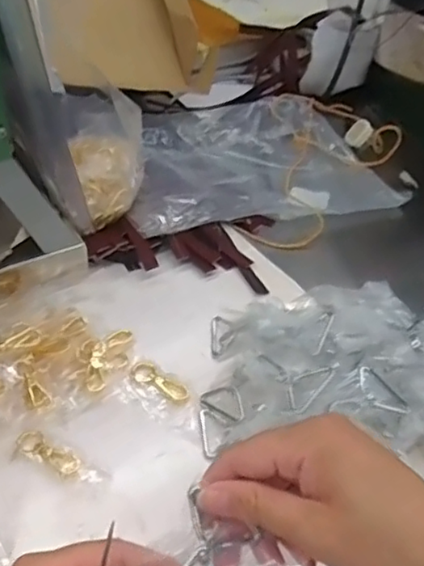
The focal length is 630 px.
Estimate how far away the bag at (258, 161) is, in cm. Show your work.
Opposite edges: (135, 224), (407, 191)
Real span: about 35.3 cm
Apparent span = sqrt((407 - 135)^2 + (224 - 191)^2) = 274 px
Distance = focal length * real span / apparent span = 630 * 35.3 / 274 = 81.2 cm
